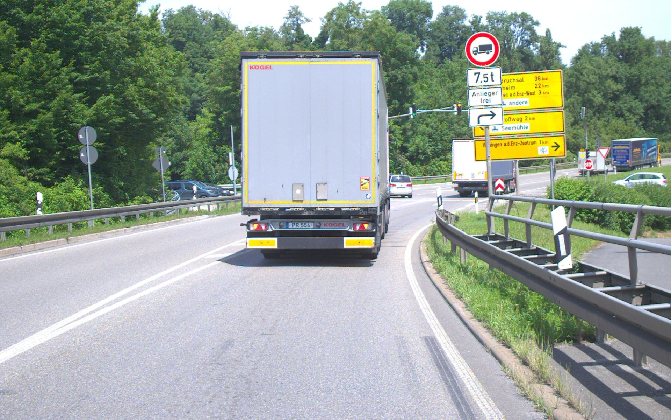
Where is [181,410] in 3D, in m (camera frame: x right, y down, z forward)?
(-1.02, 1.37, 8.06)

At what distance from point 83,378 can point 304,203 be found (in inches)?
487

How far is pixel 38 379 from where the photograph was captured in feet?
30.8

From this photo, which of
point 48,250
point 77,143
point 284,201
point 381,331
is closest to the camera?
point 381,331

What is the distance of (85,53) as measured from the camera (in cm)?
4358

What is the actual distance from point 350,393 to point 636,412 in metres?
2.20

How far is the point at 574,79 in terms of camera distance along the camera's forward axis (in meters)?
39.2

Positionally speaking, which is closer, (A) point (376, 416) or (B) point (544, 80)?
(A) point (376, 416)

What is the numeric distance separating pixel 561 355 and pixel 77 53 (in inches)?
1397

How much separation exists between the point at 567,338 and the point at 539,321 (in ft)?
1.87

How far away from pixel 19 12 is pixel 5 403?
35.9 m

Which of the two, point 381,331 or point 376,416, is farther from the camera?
point 381,331

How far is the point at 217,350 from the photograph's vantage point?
11.1 meters

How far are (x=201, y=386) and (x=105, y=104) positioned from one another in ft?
114

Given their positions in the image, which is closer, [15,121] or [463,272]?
[463,272]

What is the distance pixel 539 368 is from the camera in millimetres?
9304

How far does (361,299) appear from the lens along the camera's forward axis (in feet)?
52.3

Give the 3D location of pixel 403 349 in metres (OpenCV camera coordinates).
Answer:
(0.66, 1.34, 11.24)

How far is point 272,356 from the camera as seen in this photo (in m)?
10.7

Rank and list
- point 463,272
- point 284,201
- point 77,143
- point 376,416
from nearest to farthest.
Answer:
point 376,416, point 463,272, point 284,201, point 77,143

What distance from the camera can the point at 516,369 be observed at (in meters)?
9.75

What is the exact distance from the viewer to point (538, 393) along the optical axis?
8.46m

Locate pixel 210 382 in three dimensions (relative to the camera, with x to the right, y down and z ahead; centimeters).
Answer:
(-95, 135, 924)
